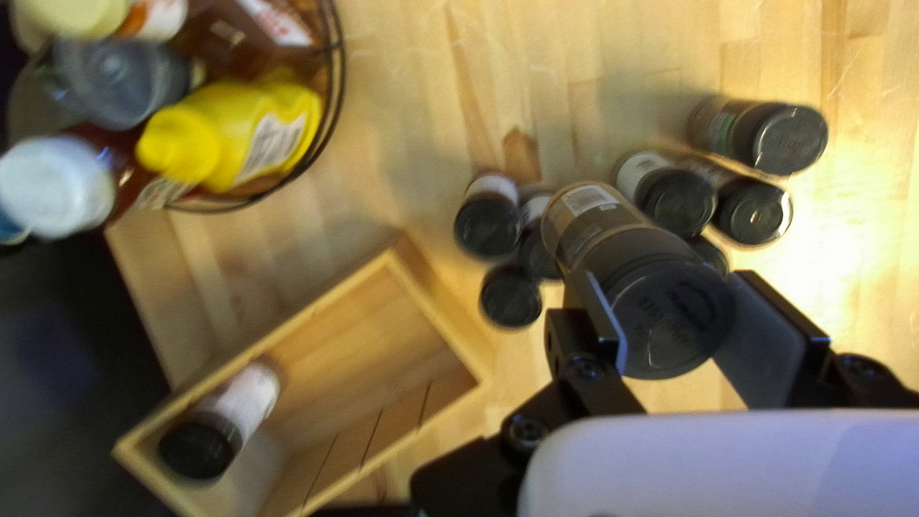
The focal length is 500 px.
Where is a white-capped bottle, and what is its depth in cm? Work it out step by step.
Position in the image: (57, 182)
Edge pixels: (76, 126), (105, 222)
Size in pixels = √((105 − 76)² + (222 − 126)²) = 100 px
True size ≈ 5.5 cm
Distance = focal length × true size / size in pixels = 500 × 5.5 / 100 = 27.5 cm
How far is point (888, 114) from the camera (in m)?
0.376
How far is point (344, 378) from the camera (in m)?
0.501
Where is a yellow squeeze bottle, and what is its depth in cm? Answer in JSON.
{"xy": [229, 134], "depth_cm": 28.5}
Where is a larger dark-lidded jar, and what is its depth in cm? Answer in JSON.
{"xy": [612, 230], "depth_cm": 17.9}
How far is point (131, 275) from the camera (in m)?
0.491
